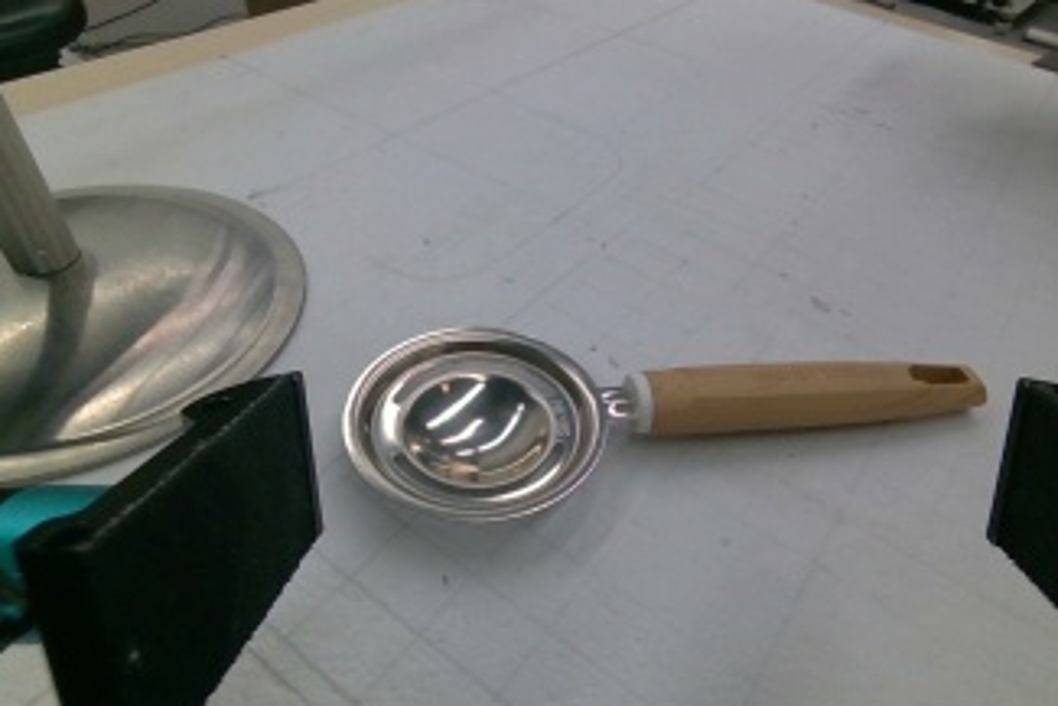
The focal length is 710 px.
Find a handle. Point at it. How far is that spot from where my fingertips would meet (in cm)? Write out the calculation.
Where the fingertips would meet: at (643, 411), depth ≈ 11.4 cm
Handle: at (734, 398), depth ≈ 21.1 cm
Ahead = object depth - fingertip depth = 21.1 - 11.4 = 9.7 cm
Right of the fingertips ≈ 3.5 cm
Down from the fingertips ≈ 0.3 cm
Total distance = √(ahead² + right² + down²) = √(9.7² + 3.5² + 0.3²) = 10.3 cm
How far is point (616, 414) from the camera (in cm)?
21.4
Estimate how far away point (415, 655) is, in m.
0.16
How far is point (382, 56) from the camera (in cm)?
40.3
